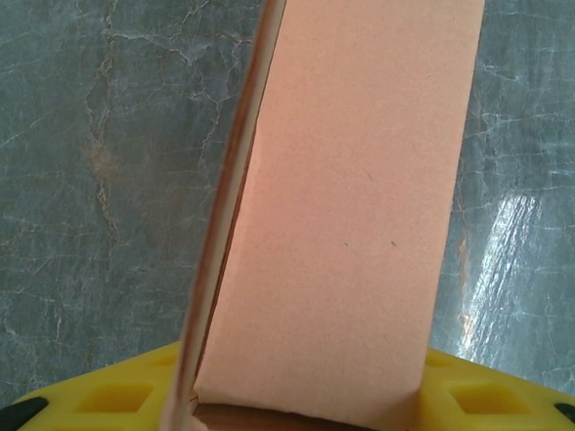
Subtracting the depth of the surface at (309, 387) from that of the surface at (506, 254) gives 108 millimetres.
The distance from the camera to the box near (356, 177) comes out to 68 millimetres.
Along the optical axis, the surface at (105, 242) is offset behind the surface at (400, 245) by 101 millimetres.
Measured from the camera, the farther of the surface at (291, 18) and the surface at (66, 61) is the surface at (66, 61).
The z-distance from the camera to the surface at (151, 92) is 178 millimetres.
A straight line from the box near (356, 177) to the surface at (105, 242) would be 137 millimetres long.
